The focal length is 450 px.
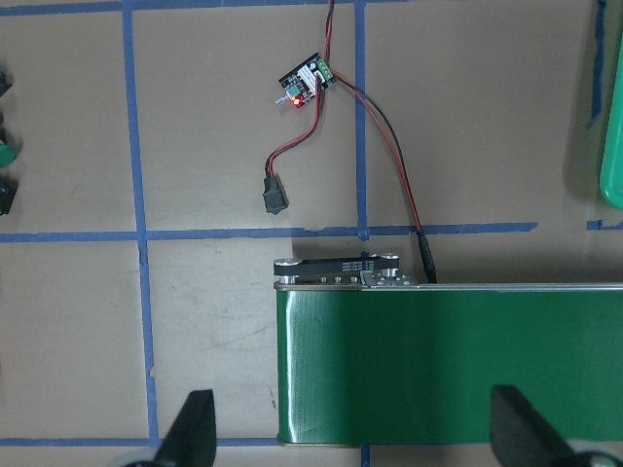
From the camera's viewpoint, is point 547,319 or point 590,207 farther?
point 590,207

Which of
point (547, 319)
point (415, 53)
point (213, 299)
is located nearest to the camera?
point (547, 319)

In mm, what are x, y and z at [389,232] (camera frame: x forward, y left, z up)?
(481, -81, 4)

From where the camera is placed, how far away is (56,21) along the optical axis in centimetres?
46.5

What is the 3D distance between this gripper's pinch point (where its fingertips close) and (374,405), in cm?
28.9

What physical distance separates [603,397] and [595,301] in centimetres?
9.5

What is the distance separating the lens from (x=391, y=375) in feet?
1.389

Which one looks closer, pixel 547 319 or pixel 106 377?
pixel 547 319

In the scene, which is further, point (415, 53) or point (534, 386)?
point (415, 53)

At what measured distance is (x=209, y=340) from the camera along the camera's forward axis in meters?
0.499

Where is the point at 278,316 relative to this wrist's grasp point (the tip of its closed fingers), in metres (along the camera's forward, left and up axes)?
(0.263, 0.045, -0.019)

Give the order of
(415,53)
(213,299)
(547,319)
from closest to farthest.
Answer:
(547,319) < (415,53) < (213,299)

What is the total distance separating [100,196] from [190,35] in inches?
7.62

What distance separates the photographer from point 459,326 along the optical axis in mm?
417

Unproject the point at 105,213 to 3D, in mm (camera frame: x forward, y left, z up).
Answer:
(486, 224, 23)

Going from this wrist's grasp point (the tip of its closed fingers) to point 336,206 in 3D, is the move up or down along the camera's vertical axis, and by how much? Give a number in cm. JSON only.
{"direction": "up", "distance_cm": 8.8}

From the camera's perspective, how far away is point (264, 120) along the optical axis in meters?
0.471

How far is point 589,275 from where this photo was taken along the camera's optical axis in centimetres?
48.2

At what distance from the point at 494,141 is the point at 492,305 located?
0.172m

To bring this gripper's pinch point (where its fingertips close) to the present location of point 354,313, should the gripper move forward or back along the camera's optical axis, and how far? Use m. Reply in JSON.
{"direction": "forward", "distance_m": 0.257}

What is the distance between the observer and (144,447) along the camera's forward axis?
1.688ft

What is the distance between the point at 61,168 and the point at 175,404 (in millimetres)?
287

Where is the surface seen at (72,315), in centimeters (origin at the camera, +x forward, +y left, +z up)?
(50.0, 26.8, -8.9)

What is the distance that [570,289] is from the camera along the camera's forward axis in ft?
1.362

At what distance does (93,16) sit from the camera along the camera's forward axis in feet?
1.521

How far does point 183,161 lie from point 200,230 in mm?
74
